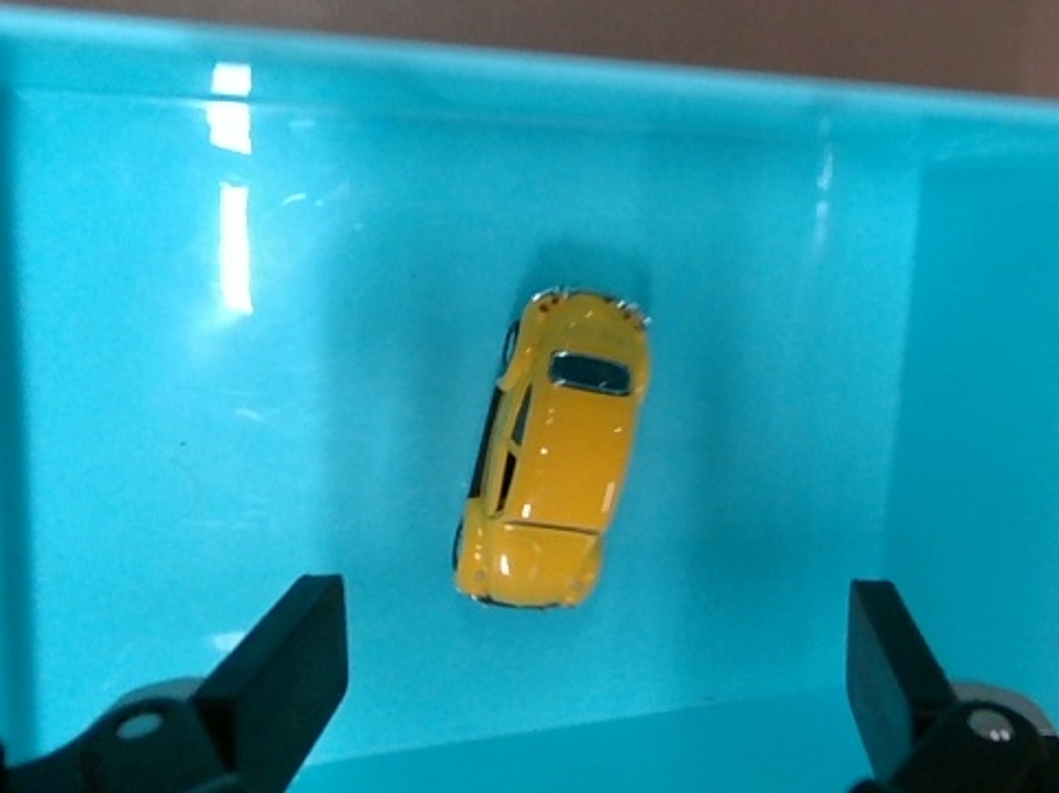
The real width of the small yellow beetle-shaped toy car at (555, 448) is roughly 4.3cm.
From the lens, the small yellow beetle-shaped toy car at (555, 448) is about 24.4cm away.
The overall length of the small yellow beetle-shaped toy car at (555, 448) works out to 9.5cm.
